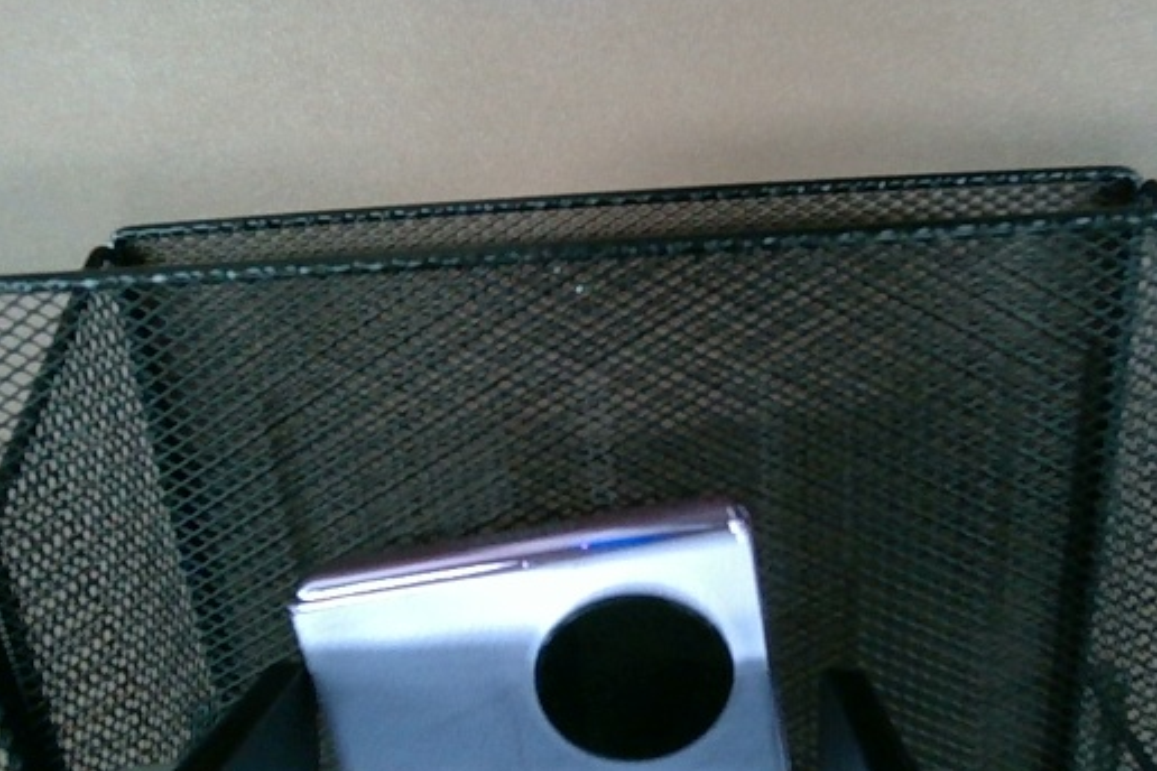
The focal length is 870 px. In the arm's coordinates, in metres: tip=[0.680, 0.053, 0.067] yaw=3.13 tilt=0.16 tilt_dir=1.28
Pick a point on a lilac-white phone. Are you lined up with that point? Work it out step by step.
Lilac-white phone: pixel (541, 734)
Where the gripper would land: (576, 691)
Error right in the image: about -0.003 m
Error up in the image: about 0.009 m, after correcting for the viewing angle (in raw pixels, the point is below the landing spot)
Image right, in the arm's axes = (cos(yaw), sin(yaw)) = (cos(3.13), sin(3.13)) = (-1.000, 0.012)
Image up, in the arm's axes = (-sin(yaw), cos(yaw)) = (-0.012, -1.000)
Move = error right * image right + error up * image up = -0.003 * (-1.000, 0.012) + 0.009 * (-0.012, -1.000) = (0.003, -0.009) m
New position = tip + move = (0.680, 0.053) + (0.003, -0.009) = (0.683, 0.044) m
Length of the move = sqrt(0.003^2 + (-0.009)^2) = 0.009 m
Lined up (within 0.02 m)? 0.009 < 0.02, so yes
